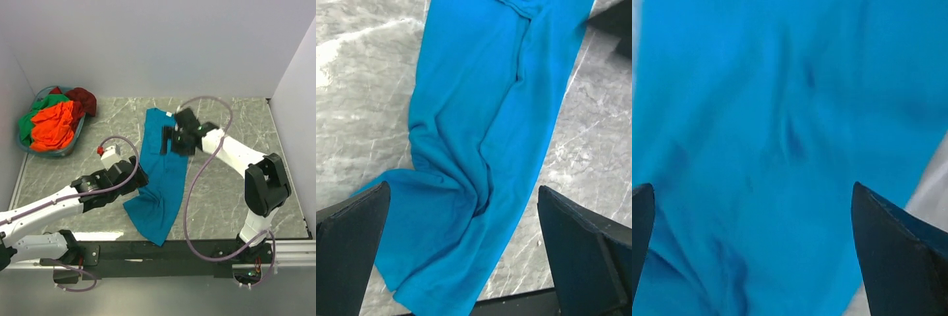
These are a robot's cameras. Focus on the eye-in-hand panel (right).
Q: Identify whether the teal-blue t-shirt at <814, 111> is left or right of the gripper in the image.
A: Right
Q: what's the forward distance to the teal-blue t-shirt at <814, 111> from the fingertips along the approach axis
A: 82 mm
